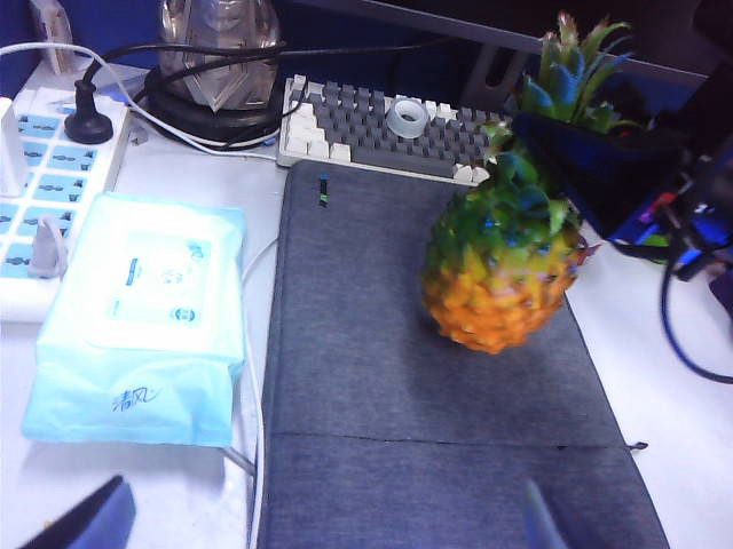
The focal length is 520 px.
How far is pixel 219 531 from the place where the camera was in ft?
1.012

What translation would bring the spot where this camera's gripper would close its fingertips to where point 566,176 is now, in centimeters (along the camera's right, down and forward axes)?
(11.3, -9.2, 19.0)

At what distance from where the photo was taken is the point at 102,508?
0.273 ft

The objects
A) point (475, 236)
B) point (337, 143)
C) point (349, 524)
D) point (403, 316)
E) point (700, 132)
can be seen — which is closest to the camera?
point (700, 132)

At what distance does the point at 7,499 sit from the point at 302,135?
413mm

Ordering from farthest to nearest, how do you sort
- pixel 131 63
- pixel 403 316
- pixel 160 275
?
pixel 131 63 → pixel 403 316 → pixel 160 275

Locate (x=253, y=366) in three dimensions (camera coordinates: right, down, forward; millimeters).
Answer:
(-91, 68, 387)

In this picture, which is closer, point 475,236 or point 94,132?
point 475,236

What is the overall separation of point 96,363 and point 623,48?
0.568 m

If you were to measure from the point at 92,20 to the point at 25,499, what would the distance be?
0.520 metres

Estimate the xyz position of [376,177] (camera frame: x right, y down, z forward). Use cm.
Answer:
(0.0, -10.5, 55.6)

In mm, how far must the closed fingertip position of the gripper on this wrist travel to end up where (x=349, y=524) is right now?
237

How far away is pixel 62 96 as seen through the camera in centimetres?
50.3

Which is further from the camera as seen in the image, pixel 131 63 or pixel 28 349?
pixel 131 63

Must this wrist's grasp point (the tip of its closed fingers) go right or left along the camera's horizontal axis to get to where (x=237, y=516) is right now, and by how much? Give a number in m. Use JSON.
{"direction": "left", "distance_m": 0.075}

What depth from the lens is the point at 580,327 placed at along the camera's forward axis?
1.568 feet

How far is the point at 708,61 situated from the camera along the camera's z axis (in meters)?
0.577

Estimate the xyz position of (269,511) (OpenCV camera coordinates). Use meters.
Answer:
(-0.061, 0.136, 0.300)

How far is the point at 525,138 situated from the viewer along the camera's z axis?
300 mm

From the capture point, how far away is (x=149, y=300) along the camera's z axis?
1.136 ft

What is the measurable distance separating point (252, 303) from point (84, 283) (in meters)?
0.126

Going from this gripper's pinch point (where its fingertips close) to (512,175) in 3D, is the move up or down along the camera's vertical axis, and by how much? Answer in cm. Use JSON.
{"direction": "up", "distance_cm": 9.9}

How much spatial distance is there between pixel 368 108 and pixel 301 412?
0.394 metres

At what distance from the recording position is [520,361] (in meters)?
0.432

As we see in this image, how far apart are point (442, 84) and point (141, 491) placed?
58.3 cm

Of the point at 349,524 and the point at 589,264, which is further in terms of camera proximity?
the point at 589,264

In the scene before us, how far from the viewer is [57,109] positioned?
48.7 centimetres
